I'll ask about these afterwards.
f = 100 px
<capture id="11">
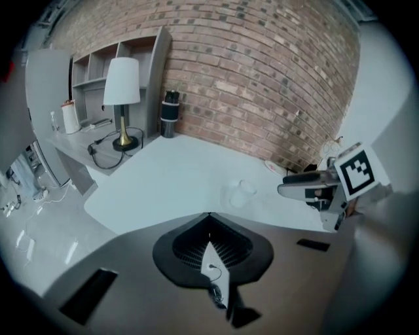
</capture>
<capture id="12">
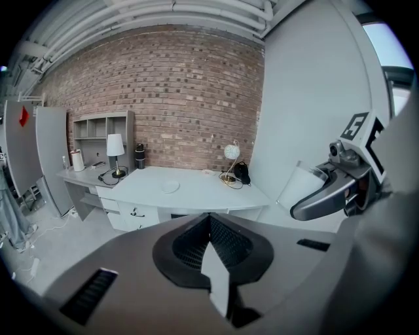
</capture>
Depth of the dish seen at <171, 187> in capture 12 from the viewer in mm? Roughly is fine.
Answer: 686 millimeters
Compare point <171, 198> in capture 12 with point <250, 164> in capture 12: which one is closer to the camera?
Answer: Point <171, 198> in capture 12
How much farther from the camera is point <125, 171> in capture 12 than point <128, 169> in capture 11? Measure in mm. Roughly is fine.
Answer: 538 millimeters
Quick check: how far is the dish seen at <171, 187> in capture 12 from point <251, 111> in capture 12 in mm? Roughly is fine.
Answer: 1152 millimeters
